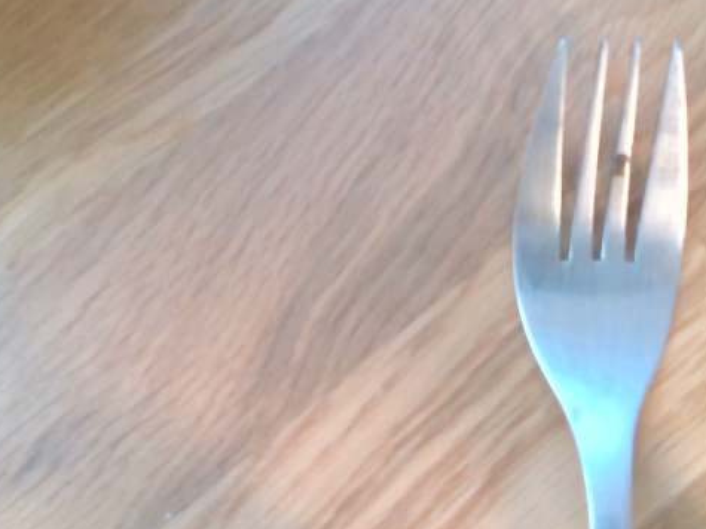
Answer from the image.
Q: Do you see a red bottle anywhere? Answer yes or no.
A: no
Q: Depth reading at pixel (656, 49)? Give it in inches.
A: Estimated at 6.1 inches.
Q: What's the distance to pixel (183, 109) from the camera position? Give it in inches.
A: I'd estimate 6.1 inches.
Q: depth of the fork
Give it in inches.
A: 5.8 inches.
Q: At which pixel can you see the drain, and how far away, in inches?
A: The camera can't see the drain from here.
